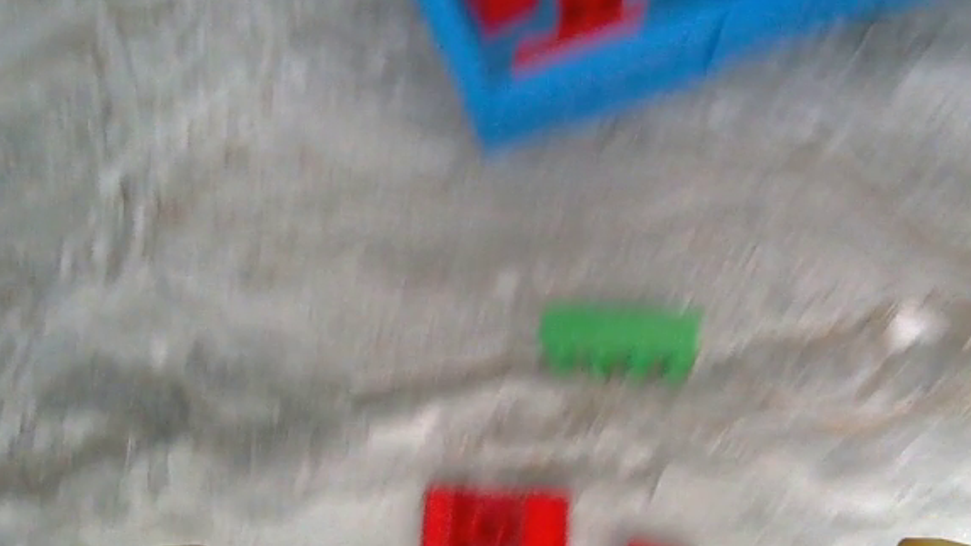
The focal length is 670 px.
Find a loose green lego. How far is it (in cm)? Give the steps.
Location: (619, 341)
Opposite edges: (539, 337), (700, 345)
Size in pixels = √((700 − 539)² + (345 − 337)²) = 161 px
True size ≈ 6.4 cm
Distance = focal length × true size ÷ size in pixels = 670 × 6.4 ÷ 161 = 26.6 cm
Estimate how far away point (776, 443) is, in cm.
28.0
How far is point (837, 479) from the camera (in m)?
0.274
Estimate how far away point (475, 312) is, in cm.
31.3
